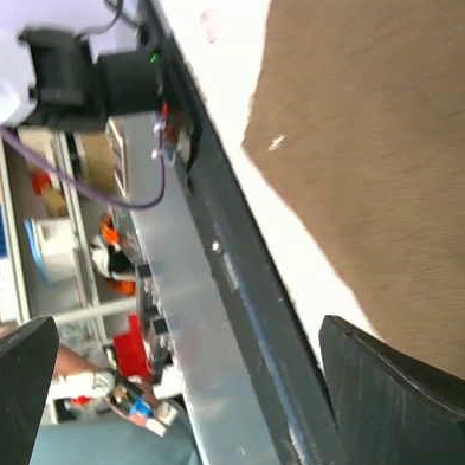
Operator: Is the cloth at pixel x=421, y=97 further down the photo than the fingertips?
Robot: no
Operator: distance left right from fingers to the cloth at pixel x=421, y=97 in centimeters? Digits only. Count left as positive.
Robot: -7.9
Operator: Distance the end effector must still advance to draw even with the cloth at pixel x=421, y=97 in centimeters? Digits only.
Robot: 6.1
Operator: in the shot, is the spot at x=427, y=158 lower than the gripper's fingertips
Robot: no
